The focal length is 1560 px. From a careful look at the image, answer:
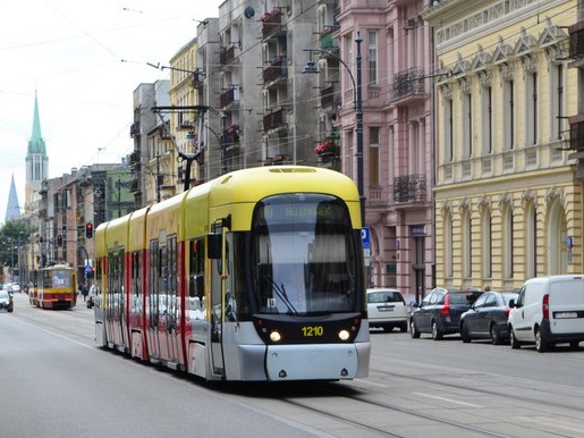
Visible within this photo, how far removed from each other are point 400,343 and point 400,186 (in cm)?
2114

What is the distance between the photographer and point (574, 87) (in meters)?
44.5

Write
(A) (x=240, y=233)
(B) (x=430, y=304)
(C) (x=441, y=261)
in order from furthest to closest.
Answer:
(C) (x=441, y=261) → (B) (x=430, y=304) → (A) (x=240, y=233)

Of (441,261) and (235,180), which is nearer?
(235,180)

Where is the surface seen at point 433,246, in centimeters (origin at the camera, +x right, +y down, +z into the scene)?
(537, 105, 5921)

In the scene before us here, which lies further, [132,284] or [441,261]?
[441,261]

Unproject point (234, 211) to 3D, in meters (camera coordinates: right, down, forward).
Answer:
(-0.78, -0.10, 21.16)

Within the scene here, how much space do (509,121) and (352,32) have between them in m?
15.9

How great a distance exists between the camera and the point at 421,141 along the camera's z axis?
6099 centimetres

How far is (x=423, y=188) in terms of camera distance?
2383 inches

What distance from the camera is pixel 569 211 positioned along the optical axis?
45636mm

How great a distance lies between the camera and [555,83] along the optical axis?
1830 inches

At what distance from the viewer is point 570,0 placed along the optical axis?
44168mm

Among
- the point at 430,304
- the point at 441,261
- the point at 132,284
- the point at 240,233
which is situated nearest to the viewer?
the point at 240,233

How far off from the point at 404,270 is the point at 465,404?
44468 millimetres

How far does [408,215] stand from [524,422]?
4631 cm

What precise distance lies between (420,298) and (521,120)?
14348mm

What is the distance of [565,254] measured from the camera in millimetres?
46886

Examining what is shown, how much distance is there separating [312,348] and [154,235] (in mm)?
8732

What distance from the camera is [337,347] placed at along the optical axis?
2048 cm

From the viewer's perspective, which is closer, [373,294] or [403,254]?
[373,294]

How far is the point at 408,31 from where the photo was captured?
6180 centimetres

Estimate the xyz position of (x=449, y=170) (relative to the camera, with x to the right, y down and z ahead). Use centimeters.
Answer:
(576, -176, 5711)
